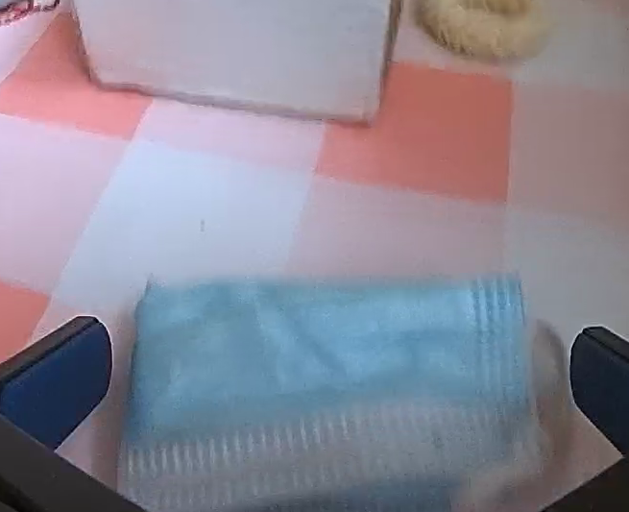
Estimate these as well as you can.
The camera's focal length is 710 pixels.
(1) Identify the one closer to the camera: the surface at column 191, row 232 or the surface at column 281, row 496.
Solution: the surface at column 281, row 496
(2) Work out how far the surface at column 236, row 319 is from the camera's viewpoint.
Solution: 0.127 meters
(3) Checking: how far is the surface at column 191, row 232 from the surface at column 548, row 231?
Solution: 0.098 meters
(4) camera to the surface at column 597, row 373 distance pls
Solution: 0.115 meters
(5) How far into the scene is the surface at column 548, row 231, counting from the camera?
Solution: 0.191 meters
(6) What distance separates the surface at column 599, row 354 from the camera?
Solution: 0.116 meters
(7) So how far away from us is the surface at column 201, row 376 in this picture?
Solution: 0.122 meters
